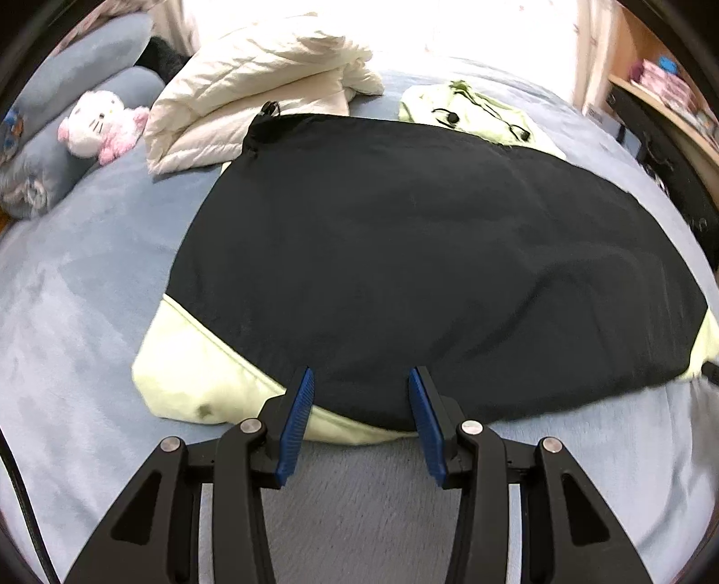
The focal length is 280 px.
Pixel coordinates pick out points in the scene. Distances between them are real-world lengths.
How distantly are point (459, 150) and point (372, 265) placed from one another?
18.0cm

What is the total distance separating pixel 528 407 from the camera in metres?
0.11

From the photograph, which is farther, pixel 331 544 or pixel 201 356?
pixel 201 356

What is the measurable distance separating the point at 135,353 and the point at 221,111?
0.25 meters

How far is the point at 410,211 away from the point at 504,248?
6.9 centimetres

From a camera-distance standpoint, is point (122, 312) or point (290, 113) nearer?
point (122, 312)

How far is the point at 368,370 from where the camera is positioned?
116mm

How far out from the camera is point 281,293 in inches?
5.52

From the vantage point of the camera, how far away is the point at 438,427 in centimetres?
7.4

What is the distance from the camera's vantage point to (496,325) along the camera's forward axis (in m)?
0.13

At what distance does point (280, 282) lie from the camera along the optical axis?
0.14 meters

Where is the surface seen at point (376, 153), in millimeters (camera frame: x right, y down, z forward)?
(14, -120, 221)

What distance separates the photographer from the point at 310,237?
163mm

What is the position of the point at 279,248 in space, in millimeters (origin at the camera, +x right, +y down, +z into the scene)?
(-47, -26, 158)

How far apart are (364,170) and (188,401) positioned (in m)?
0.20

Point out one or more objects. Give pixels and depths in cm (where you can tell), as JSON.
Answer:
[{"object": "black-and-green jacket", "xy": [427, 252], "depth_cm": 16.0}, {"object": "bed", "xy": [88, 270]}]

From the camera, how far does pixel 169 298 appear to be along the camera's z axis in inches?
5.46

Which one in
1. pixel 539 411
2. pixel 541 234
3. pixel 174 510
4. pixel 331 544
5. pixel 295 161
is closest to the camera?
pixel 174 510
